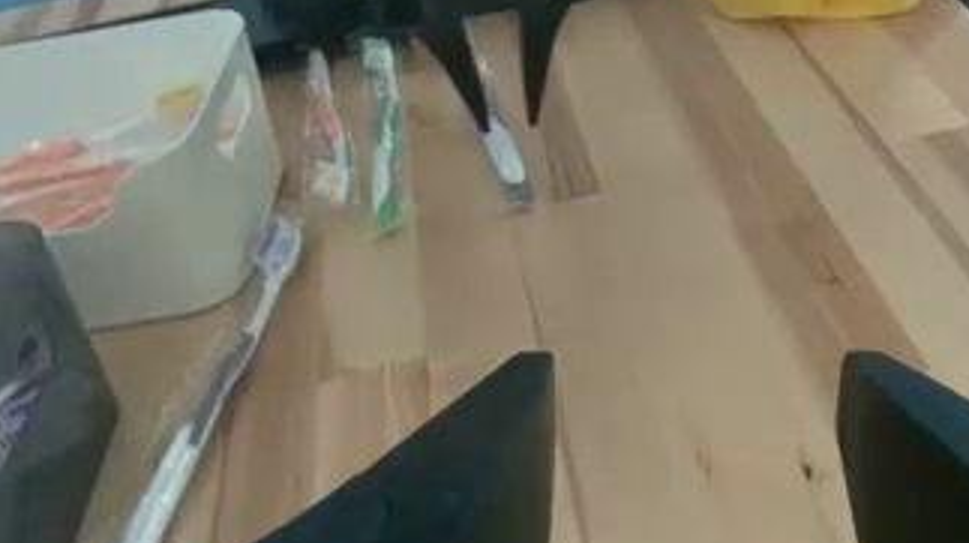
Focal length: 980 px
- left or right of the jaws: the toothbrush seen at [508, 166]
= left
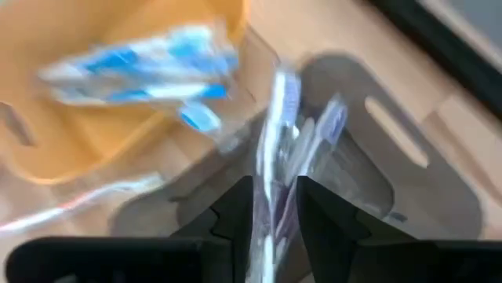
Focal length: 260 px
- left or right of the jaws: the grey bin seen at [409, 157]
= right
